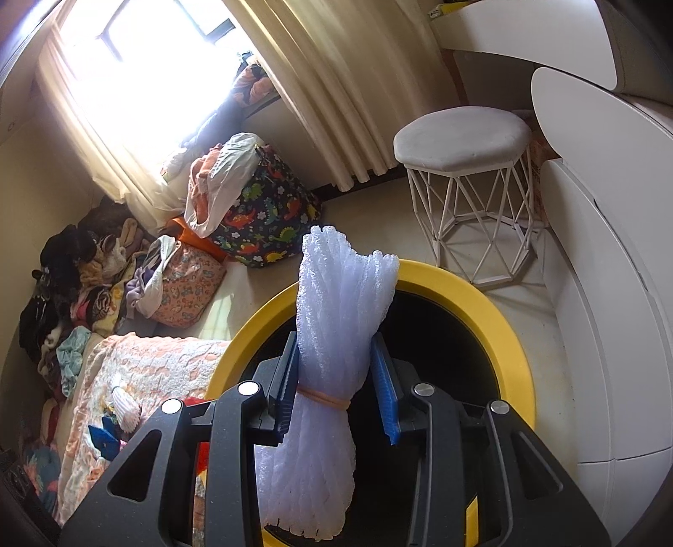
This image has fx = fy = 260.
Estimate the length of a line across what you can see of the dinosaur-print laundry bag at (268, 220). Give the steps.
Physical span ≈ 50.7 cm
Edges: (245, 264), (293, 173)
Apparent span = √((293 − 245)² + (264 − 173)²) = 103 px
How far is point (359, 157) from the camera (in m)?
1.068
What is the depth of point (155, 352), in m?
0.375
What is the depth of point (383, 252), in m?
0.997
